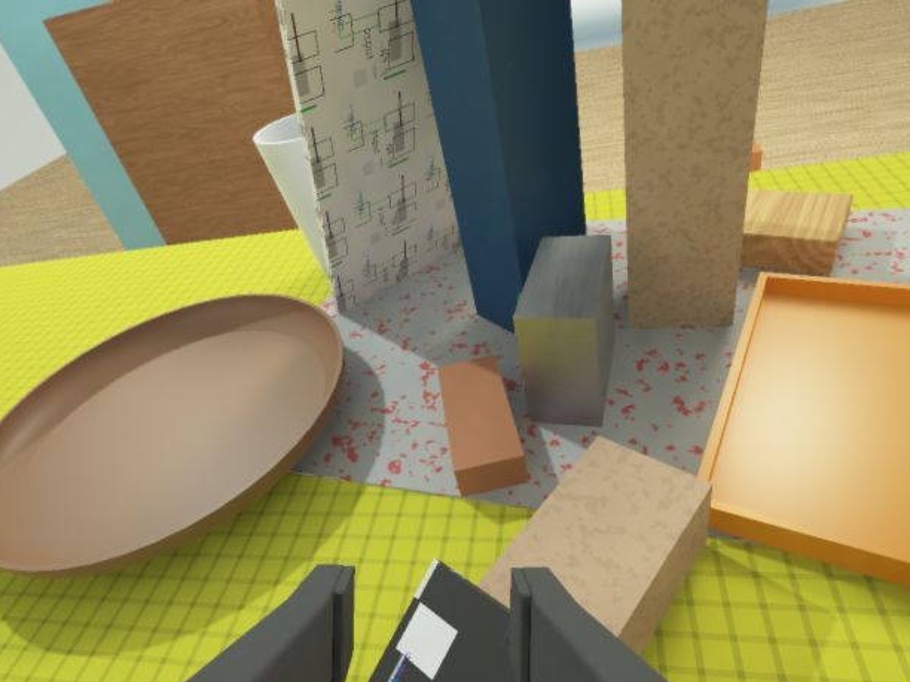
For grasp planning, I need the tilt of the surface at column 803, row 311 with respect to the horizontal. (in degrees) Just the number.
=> 0
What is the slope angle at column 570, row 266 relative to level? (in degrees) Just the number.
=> 0
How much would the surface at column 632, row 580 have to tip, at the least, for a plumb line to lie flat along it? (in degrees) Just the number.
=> 90
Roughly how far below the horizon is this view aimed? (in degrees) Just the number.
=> 36
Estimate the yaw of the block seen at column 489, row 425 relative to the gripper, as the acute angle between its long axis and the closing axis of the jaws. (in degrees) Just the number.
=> 84
